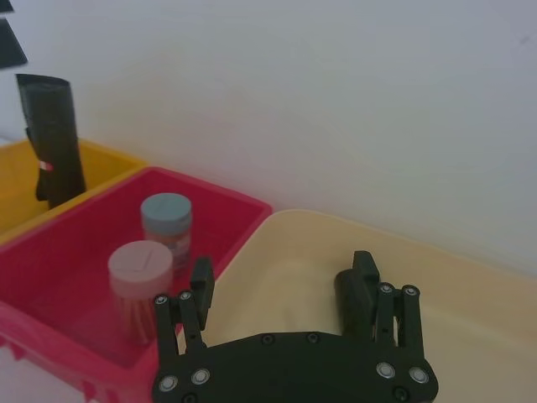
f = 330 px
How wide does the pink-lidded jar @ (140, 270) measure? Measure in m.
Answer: 0.043 m
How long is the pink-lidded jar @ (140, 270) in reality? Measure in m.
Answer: 0.090 m
